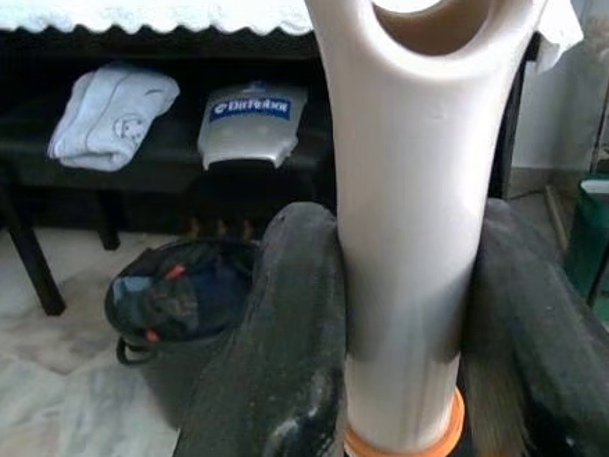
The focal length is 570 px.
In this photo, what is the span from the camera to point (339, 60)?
0.063 meters

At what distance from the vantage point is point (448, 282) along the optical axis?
0.078 metres

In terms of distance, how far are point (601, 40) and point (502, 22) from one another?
129.6cm

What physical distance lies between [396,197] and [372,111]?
0.012m

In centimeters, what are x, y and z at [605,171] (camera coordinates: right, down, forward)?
(69.2, -12.9, 122.2)

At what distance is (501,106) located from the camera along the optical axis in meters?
0.065

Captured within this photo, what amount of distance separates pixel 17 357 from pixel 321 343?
1283 mm

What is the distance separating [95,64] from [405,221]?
111.9 centimetres

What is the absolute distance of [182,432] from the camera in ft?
0.209

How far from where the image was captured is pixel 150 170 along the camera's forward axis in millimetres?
968

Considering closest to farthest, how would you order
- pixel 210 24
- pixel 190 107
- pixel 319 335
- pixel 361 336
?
pixel 319 335
pixel 361 336
pixel 210 24
pixel 190 107

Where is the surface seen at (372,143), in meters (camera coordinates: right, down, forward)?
(0.008, -0.010, 0.067)

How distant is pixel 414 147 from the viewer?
0.212 feet

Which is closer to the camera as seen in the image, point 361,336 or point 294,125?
point 361,336

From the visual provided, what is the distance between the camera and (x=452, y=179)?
6.7cm

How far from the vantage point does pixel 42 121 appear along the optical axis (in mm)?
1073

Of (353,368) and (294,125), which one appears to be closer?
(353,368)

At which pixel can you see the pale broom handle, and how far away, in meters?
[408, 192], 0.068 meters
